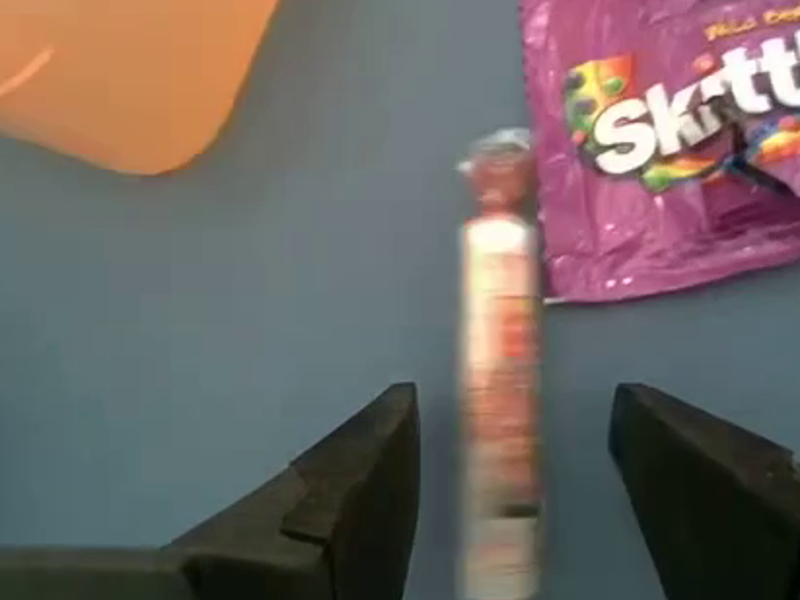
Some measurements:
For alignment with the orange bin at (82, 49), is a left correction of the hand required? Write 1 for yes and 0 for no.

1

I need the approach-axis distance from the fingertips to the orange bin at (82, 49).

0.4 in

